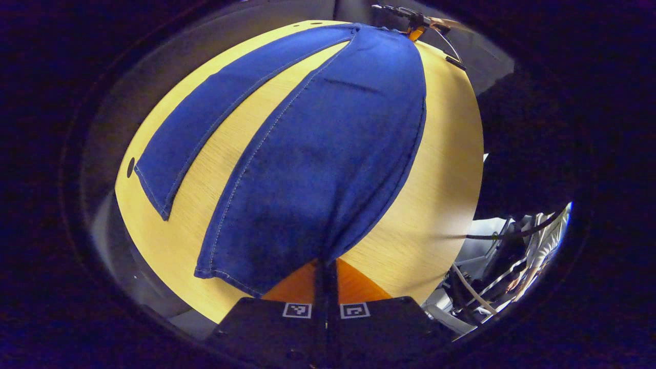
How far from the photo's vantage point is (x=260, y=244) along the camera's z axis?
142 mm

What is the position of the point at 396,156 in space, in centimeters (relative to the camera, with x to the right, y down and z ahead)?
(7.7, -4.0, 16.8)

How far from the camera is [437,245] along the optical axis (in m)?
0.15

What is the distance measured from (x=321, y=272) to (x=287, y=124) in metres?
0.17

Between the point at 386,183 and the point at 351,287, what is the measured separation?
11.5cm

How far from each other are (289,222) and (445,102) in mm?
327

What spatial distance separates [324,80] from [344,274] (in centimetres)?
26.7

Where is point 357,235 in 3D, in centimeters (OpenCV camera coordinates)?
(2.7, 5.0, 14.5)

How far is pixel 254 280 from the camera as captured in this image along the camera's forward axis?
13.0cm

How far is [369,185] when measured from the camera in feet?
0.52

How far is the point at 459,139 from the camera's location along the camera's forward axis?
182mm

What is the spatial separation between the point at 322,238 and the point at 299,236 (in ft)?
0.07

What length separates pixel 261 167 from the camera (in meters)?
0.16

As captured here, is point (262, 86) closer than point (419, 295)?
No

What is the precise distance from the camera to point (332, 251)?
0.14 m

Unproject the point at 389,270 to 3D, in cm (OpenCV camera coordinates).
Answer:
(6.6, 10.0, 14.5)

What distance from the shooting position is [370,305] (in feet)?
0.20

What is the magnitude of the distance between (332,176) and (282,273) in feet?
0.40

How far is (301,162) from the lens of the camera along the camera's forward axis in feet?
0.54
